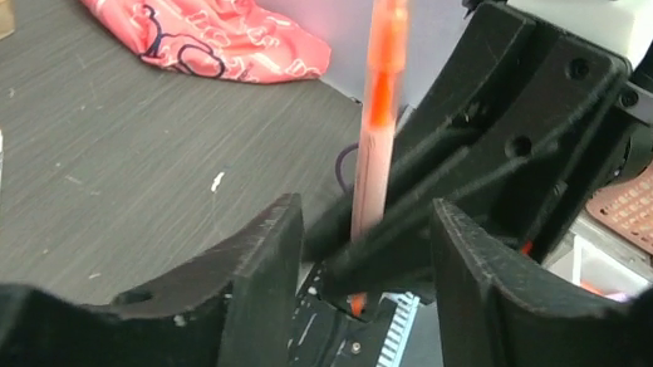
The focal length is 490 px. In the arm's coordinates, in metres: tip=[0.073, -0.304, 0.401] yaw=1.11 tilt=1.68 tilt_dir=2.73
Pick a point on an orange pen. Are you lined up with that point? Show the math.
Orange pen: at (387, 53)
Going straight down, the gripper lands at: (343, 235)
Offset right in the image ≈ -0.014 m (measured parallel to the ground, though from here the point appears right of the landing spot)
Offset up in the image ≈ 0.012 m
Image right, in the arm's axes = (cos(yaw), sin(yaw)) = (cos(1.11), sin(1.11)) = (0.445, 0.896)
Image up, in the arm's axes = (-sin(yaw), cos(yaw)) = (-0.896, 0.445)
Move = offset right × image right + offset up × image up = -0.014 × (0.445, 0.896) + 0.012 × (-0.896, 0.445) = (-0.017, -0.007) m
Target = tip + move = (0.073, -0.304) + (-0.017, -0.007) = (0.056, -0.311) m
Length of the move = √((-0.017)² + (-0.007)²) = 0.018 m
Lined up (within 0.02 m)? 0.018 < 0.02, so yes
